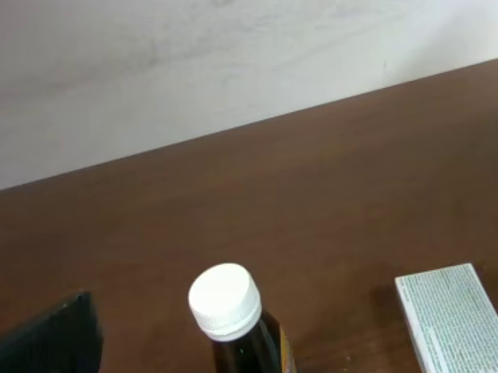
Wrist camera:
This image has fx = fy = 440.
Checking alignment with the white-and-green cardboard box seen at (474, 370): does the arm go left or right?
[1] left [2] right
[2] right
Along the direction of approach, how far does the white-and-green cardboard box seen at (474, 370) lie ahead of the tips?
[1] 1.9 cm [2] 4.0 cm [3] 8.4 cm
[3] 8.4 cm
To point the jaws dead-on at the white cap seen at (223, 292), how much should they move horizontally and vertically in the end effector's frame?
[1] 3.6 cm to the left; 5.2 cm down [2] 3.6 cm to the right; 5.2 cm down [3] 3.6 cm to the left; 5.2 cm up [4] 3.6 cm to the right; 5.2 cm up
[1] 3.6 cm to the left; 5.2 cm down
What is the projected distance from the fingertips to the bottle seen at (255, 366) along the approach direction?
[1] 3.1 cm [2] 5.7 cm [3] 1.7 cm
[2] 5.7 cm
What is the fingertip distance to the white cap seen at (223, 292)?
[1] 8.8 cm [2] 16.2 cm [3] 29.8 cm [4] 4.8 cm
[1] 8.8 cm
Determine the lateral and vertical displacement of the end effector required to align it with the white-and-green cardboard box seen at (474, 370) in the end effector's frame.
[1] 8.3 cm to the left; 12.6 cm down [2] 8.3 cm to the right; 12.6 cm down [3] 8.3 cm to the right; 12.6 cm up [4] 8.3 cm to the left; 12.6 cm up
[2] 8.3 cm to the right; 12.6 cm down
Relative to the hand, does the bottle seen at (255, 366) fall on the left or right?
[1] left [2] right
[1] left
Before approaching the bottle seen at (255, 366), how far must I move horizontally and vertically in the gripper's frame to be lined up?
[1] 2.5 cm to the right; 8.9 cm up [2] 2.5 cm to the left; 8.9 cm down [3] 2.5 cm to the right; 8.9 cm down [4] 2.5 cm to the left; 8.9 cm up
[2] 2.5 cm to the left; 8.9 cm down
